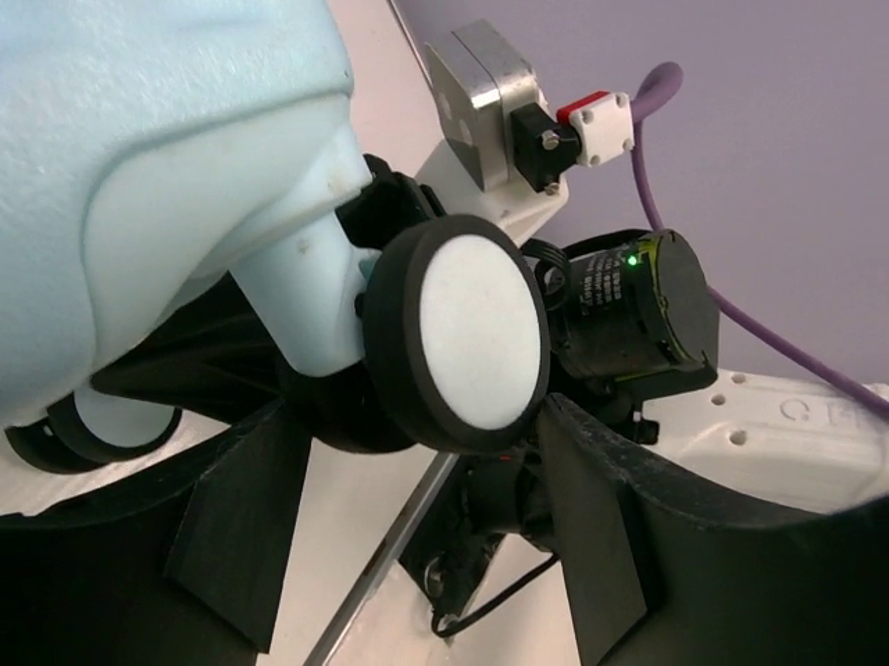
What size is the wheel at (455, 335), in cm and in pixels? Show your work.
Actual span: about 5.5 cm
Opposite edges: (445, 216), (466, 452)
Span in the image = sqrt((466 - 445)^2 + (452 - 216)^2) = 237 px
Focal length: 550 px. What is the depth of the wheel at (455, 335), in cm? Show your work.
Depth = focal length * actual span / span in the image = 550 * 5.5 / 237 = 12.8 cm
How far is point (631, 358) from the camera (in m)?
0.223
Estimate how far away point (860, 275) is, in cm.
51.5
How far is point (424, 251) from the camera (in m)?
0.122
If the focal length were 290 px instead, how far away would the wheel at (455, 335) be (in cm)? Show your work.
Depth = focal length * actual span / span in the image = 290 * 5.5 / 237 = 6.7 cm
